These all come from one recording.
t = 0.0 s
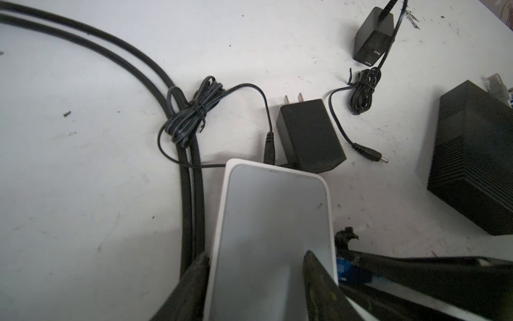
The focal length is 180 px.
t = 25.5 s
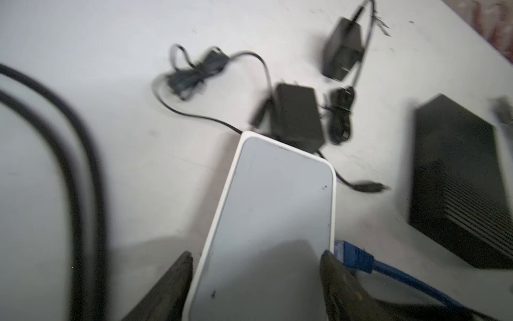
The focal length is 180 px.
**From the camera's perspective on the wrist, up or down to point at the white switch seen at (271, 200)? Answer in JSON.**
{"answer": "up"}

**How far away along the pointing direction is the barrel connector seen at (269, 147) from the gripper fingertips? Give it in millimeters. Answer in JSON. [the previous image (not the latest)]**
{"answer_mm": 61}

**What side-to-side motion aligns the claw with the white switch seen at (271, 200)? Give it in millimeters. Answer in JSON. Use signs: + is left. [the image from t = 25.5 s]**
{"left_mm": -11}

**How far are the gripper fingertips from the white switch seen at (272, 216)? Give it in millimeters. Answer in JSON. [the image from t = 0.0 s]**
{"answer_mm": 23}

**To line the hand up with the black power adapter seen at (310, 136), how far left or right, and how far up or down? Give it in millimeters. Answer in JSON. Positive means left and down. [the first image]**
{"left_mm": -42, "down_mm": -41}

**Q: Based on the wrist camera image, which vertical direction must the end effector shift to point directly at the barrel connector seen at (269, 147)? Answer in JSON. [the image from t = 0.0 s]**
{"answer": "up"}

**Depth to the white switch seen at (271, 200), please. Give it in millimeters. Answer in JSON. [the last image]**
{"answer_mm": 105}

